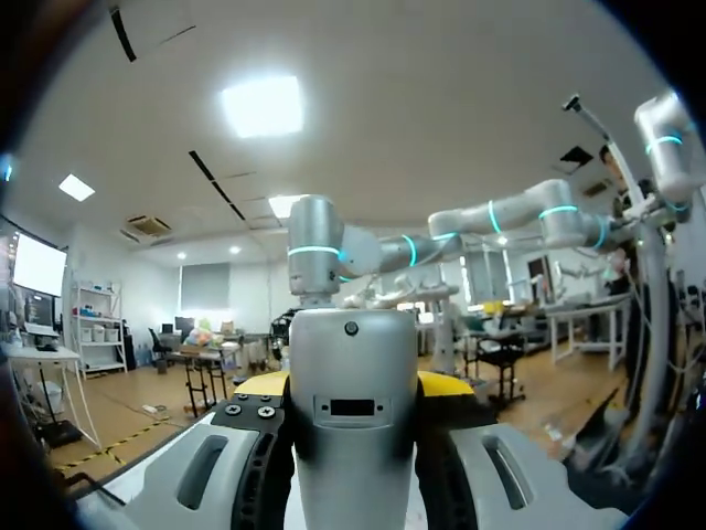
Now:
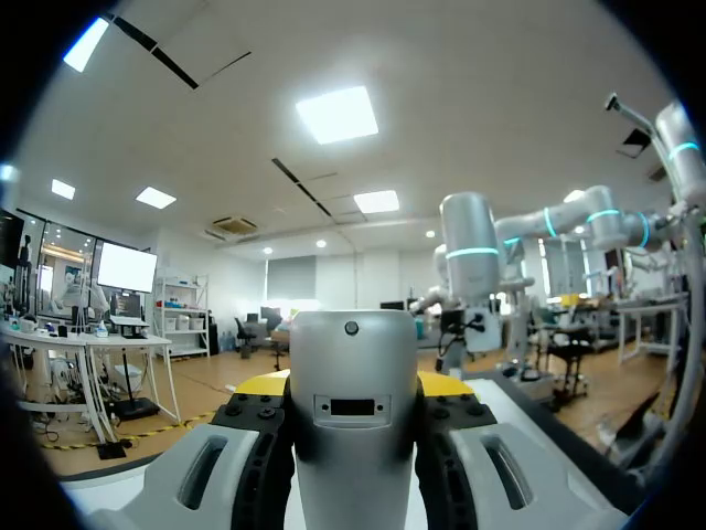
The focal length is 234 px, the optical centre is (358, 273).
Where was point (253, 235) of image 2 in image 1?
[167, 238]
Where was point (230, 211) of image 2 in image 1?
[145, 209]
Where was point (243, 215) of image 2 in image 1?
[157, 215]
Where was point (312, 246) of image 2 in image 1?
[226, 252]
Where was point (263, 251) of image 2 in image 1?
[177, 256]
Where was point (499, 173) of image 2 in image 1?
[423, 182]
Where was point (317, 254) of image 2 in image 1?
[230, 261]
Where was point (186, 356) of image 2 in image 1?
[104, 371]
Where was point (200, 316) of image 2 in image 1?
[115, 326]
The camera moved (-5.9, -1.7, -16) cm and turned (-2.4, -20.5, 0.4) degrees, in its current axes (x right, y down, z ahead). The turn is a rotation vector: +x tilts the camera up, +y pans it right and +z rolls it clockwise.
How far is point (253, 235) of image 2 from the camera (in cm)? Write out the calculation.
Same point in image 1: (167, 238)
Lens distortion: too large to triangulate
Depth ≈ 465.3 cm
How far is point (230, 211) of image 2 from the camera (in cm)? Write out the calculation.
Same point in image 1: (145, 209)
Lens distortion: too large to triangulate
Depth ≈ 336.3 cm
